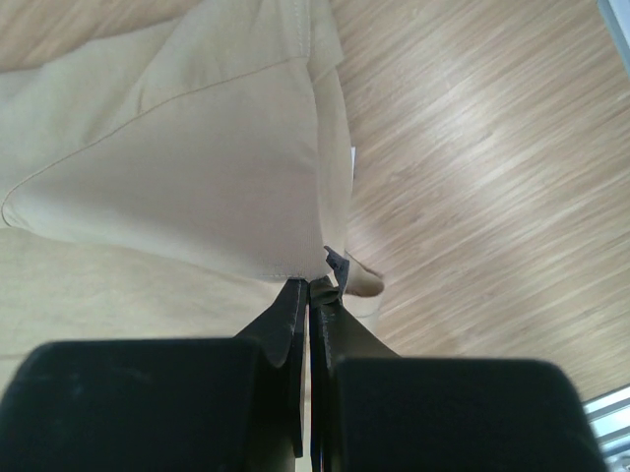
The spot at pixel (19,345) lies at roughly 350 millimeters from the camera.
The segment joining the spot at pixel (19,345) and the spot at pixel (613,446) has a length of 541 millimeters.
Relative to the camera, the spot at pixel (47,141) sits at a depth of 271 millimeters.
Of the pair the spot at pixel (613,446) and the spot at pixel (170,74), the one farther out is the spot at pixel (613,446).
